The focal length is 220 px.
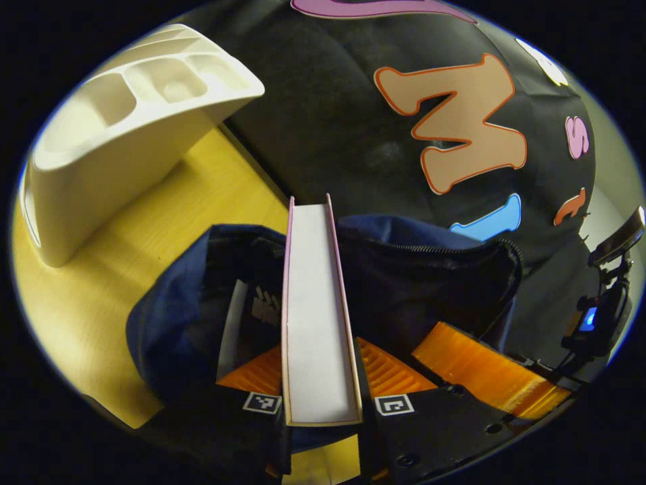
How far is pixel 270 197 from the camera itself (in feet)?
1.46

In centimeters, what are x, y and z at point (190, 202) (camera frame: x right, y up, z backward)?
(-19.0, 6.5, -26.1)

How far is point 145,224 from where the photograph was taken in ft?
0.62

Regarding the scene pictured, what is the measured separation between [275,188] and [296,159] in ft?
0.29

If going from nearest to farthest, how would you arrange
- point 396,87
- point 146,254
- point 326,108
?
point 146,254 → point 396,87 → point 326,108

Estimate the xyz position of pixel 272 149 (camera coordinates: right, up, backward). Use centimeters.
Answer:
(-10.0, 20.9, -38.2)

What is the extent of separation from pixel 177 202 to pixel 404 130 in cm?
39.0

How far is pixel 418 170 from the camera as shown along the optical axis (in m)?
0.38

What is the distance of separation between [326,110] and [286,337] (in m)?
0.38

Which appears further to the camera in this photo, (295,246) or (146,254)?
(146,254)

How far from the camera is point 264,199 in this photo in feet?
1.40

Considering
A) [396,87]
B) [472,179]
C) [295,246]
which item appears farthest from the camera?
[472,179]

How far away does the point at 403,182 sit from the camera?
1.323ft

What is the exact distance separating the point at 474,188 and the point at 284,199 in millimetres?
440

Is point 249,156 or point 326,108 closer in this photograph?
point 326,108

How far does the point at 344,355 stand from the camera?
0.313 ft

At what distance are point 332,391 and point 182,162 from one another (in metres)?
0.36

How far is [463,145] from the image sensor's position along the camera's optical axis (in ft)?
1.04

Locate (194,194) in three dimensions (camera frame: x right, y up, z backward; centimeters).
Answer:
(-19.1, 8.1, -27.1)

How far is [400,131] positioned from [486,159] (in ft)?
0.69

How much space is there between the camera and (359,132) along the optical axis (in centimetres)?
34.0

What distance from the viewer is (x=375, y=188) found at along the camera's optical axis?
422mm

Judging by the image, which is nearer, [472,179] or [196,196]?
[196,196]
